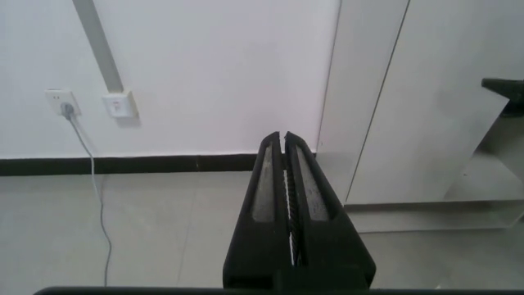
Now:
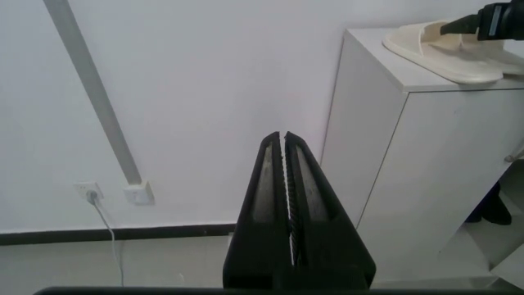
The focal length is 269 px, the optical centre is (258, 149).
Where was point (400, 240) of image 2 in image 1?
[429, 124]
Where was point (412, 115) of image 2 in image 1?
out of view
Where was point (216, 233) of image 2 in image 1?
[210, 167]
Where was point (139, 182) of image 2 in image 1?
[121, 90]
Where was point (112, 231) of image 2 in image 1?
[93, 160]
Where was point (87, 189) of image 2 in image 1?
[61, 101]
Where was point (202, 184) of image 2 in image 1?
[193, 96]
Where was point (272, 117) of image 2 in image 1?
out of view
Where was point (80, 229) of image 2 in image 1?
[56, 158]
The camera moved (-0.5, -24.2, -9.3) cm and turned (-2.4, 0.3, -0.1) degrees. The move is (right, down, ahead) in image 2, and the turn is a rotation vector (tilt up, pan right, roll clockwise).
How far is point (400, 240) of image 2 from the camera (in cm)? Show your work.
Same point in image 1: (429, 124)
Lens distortion: small
Without the rotation = (429, 124) rotated by (2.4, -0.3, 0.1) degrees = (428, 113)
Shift in y = 113 - 240 = -127 px
Pixels from centre = 113 - 149 = -36 px
Depth = (focal length · move down - pixels from centre · move ahead) / shift = (269 · (-24.2) - (-36) · (-9.3)) / (-127) = (-6509.8 - 334.8) / (-127) = -6844.6 / (-127) = 53.9 cm
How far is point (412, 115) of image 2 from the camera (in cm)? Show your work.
Same point in image 1: out of view, so can't triangulate
Depth ≈ 32.6 cm
